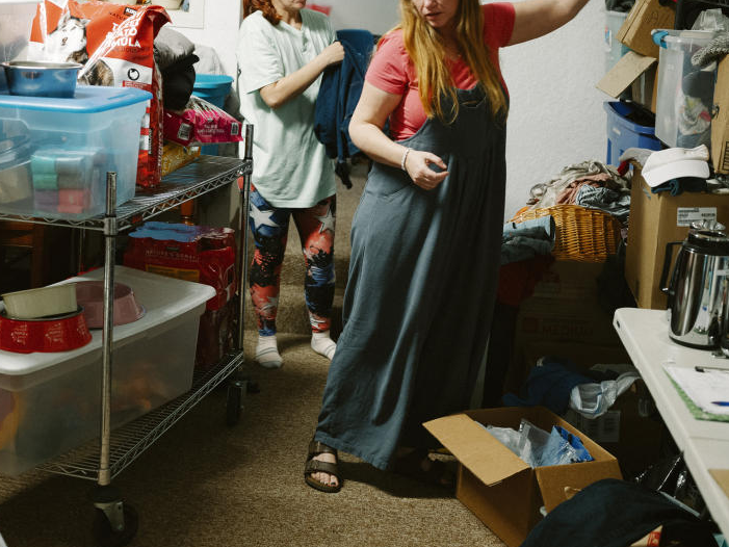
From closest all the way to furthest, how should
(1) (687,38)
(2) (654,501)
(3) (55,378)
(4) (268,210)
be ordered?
(2) (654,501), (3) (55,378), (1) (687,38), (4) (268,210)

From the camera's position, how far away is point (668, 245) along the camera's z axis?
2.38m

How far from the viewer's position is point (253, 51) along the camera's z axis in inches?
130

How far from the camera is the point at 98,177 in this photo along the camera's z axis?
225 cm

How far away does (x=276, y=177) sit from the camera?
3408 millimetres

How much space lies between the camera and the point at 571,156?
4166mm

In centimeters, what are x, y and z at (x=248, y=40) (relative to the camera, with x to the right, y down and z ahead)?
(-38, -77, 332)

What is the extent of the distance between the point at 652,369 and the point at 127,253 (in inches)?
66.7

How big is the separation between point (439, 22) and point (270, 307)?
4.71 feet

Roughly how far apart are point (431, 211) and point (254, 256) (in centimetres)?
117

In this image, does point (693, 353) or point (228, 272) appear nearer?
point (693, 353)

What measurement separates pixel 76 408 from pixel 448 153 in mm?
1106

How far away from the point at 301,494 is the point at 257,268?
1.03 m

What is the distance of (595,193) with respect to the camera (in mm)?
3376

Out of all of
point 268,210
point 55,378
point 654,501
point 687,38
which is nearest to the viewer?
point 654,501

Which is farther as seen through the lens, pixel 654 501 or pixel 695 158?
pixel 695 158

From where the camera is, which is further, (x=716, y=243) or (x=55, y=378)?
(x=55, y=378)

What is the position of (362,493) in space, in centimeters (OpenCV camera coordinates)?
(-1, 59, 282)

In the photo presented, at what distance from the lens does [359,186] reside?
22.7ft

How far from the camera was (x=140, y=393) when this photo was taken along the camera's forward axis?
265 cm

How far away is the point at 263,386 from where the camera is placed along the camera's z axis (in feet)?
11.4

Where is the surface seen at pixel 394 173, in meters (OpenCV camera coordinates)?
(0.08, -0.26, 2.63)

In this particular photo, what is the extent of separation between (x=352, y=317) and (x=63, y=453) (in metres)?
0.81
